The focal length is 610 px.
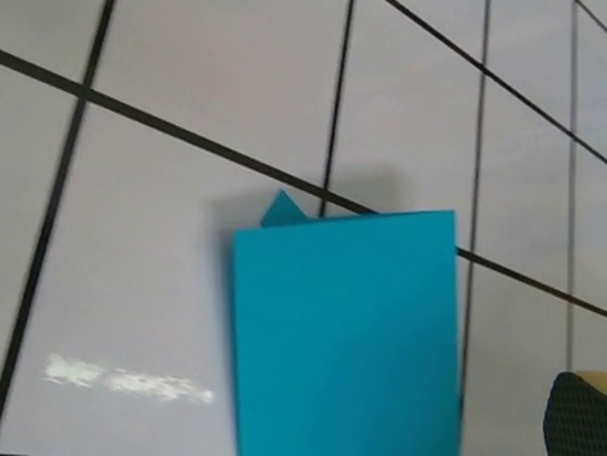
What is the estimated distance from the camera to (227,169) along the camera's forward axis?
0.202 metres

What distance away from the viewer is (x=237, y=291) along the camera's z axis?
0.637 ft

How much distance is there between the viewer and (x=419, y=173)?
0.275 meters

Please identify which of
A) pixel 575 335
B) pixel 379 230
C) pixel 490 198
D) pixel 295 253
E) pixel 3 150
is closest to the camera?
pixel 3 150

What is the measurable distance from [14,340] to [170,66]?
0.311 feet

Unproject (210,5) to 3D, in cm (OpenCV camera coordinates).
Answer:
(-3.2, -7.7, 20.1)

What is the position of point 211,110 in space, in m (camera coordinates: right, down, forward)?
(-0.031, -0.039, 0.199)

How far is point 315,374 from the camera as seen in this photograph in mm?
212

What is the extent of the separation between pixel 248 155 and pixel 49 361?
9.3cm

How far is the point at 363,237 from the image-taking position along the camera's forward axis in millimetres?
223

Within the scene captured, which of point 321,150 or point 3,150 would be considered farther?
point 321,150

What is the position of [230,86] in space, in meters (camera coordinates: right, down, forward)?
(-0.025, -0.049, 0.205)

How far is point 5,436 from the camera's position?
0.490 ft

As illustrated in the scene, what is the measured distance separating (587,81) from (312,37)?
0.827 ft

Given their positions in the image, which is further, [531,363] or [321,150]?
[531,363]

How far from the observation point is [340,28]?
246 mm

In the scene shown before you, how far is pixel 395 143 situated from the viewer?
0.264m

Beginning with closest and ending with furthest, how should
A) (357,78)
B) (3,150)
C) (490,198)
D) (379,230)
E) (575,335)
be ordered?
(3,150) < (379,230) < (357,78) < (490,198) < (575,335)

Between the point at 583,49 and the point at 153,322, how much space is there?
35.5 centimetres

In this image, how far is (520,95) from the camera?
346mm

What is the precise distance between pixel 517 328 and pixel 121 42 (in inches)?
9.50

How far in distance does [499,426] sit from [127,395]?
19.7 cm

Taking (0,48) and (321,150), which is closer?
(0,48)
